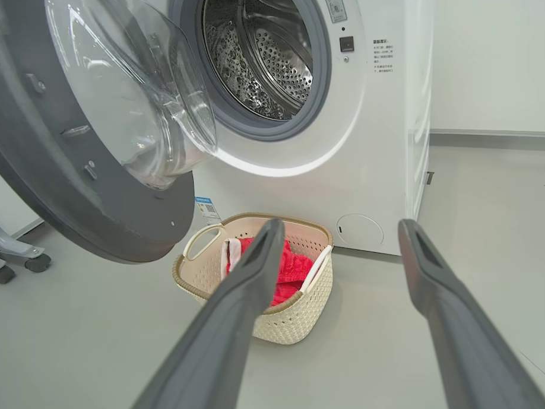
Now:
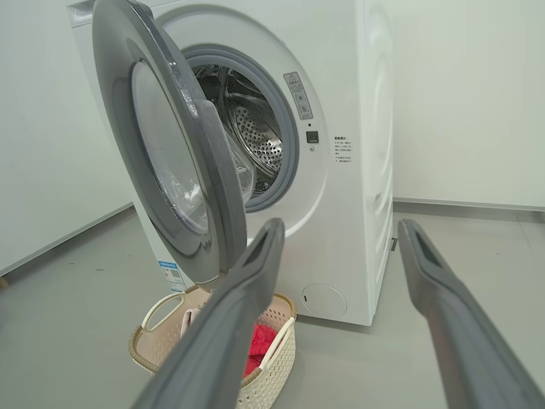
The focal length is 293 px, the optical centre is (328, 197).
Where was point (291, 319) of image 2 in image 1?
[328, 247]
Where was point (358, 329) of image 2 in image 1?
[396, 259]
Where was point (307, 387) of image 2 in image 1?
[345, 312]
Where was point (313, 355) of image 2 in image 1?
[350, 283]
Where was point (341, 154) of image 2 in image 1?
[381, 62]
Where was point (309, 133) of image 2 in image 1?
[342, 40]
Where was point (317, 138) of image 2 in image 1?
[352, 45]
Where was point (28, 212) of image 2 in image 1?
hidden
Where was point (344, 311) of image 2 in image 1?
[380, 241]
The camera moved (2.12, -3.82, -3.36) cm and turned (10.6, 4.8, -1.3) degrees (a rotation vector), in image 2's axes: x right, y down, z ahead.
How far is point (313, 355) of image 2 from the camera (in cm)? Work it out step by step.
Match in image 1: (350, 283)
Lens distortion: small
Corrected for the turn = (350, 283) rotated by (-10.6, -4.8, 1.3) degrees = (323, 346)
Parallax in x = 323 − 313 = 10 px
Pixels from centre = 323 − 328 = -5 px
Depth = (focal length × move right − pixels from centre × move ahead) ÷ parallax = (293 × 2.12 − (-5) × (-3.36)) ÷ 10 = (621.16 − 16.8) ÷ 10 = 604.36 ÷ 10 = 60.4 cm
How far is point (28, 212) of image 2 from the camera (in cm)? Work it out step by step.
Match in image 1: hidden, so can't triangulate
Depth by eye ≈ 95.0 cm
